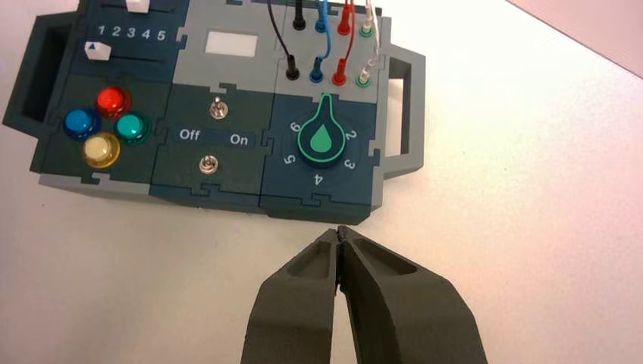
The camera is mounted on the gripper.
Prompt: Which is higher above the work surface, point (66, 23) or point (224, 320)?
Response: point (66, 23)

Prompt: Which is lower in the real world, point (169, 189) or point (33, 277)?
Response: point (33, 277)

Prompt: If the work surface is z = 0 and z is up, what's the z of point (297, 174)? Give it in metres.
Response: 0.088 metres

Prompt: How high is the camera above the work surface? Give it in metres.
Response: 0.373 metres

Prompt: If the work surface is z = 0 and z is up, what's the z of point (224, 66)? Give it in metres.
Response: 0.086 metres

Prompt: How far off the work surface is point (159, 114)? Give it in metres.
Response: 0.087 metres

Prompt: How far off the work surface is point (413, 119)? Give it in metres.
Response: 0.085 metres

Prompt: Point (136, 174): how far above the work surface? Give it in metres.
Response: 0.088 metres

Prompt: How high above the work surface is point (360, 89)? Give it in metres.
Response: 0.086 metres

